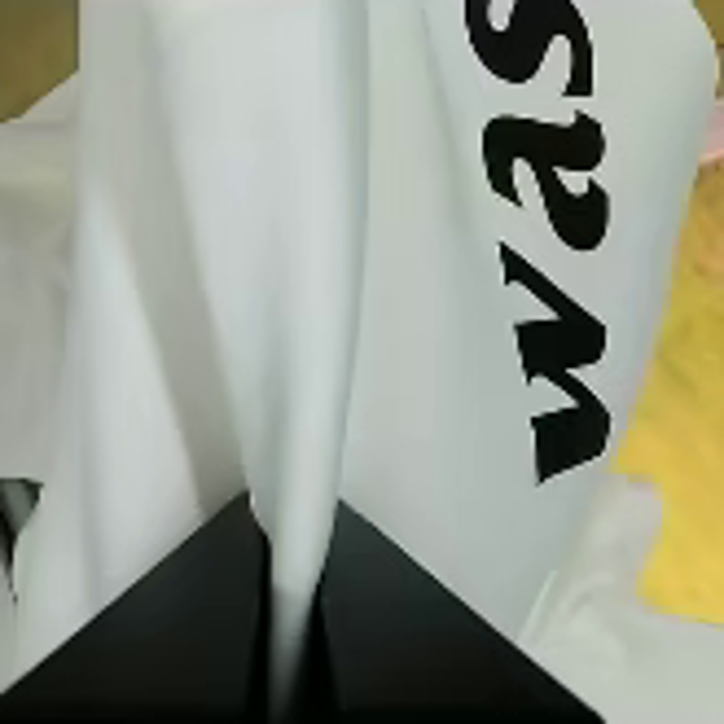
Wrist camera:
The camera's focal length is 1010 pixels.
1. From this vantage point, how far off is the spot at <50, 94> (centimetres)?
51.6 centimeters
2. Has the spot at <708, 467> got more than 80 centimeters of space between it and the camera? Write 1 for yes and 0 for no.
0
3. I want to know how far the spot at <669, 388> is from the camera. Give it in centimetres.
42.1 centimeters
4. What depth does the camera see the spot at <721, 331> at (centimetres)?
43.1 centimeters
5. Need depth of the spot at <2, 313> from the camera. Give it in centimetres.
46.4 centimeters
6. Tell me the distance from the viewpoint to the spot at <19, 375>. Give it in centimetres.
44.9 centimeters
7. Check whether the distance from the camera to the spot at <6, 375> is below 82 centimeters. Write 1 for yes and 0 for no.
1
